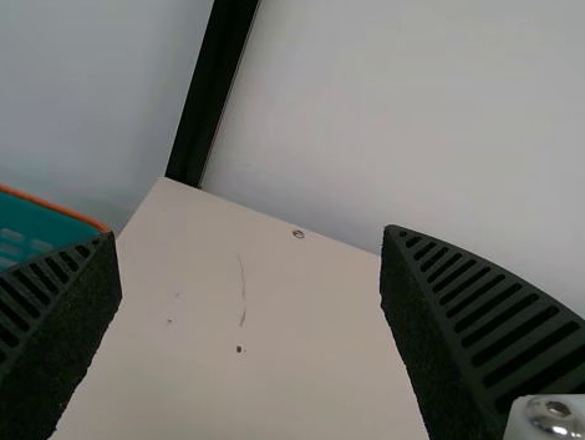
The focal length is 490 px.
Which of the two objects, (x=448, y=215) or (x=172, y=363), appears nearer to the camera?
(x=172, y=363)

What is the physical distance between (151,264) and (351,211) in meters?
0.283

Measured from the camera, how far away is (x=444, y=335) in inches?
3.59

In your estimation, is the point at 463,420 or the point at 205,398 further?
the point at 205,398

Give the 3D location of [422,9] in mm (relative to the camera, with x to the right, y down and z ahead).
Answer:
(132, -214, 500)

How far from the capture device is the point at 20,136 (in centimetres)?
58.2

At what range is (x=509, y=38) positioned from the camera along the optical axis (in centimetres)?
51.2

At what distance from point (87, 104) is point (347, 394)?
42.8 cm

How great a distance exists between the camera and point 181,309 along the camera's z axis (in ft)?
1.271

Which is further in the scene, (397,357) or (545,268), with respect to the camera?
(545,268)

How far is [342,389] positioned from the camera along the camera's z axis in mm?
386

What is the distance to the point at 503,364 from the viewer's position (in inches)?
3.25

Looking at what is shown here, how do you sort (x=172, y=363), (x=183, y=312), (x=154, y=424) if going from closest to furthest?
(x=154, y=424) → (x=172, y=363) → (x=183, y=312)

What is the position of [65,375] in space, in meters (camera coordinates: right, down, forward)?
(-0.050, 0.034, 0.104)

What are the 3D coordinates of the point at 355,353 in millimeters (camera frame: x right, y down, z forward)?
(55, 117, 425)

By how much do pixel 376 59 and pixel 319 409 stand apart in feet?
1.185

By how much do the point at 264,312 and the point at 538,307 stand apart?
0.345m

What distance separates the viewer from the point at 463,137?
0.566 metres

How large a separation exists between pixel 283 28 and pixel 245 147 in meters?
0.141

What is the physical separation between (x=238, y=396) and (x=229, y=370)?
0.022 m

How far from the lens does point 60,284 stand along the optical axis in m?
0.104

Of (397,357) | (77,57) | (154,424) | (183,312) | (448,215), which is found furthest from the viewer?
(448,215)

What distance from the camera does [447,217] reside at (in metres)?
0.616
